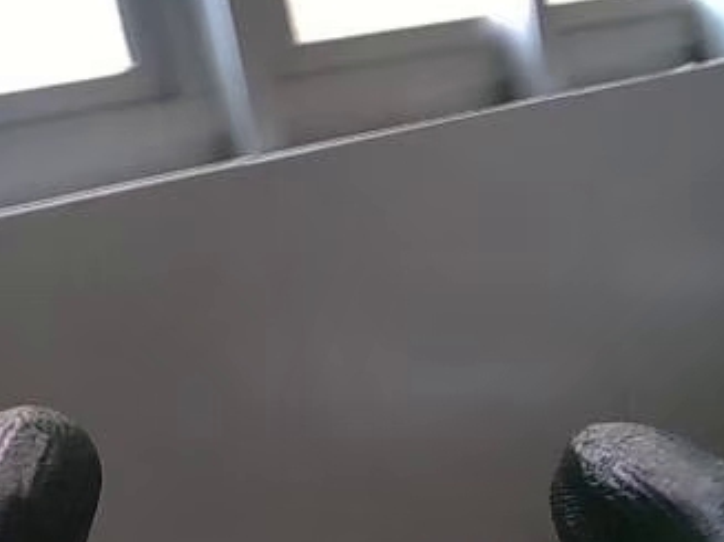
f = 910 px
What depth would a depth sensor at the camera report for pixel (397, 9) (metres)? 0.545 m
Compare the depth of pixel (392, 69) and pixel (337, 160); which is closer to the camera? pixel (337, 160)
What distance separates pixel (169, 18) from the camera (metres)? 0.457 m
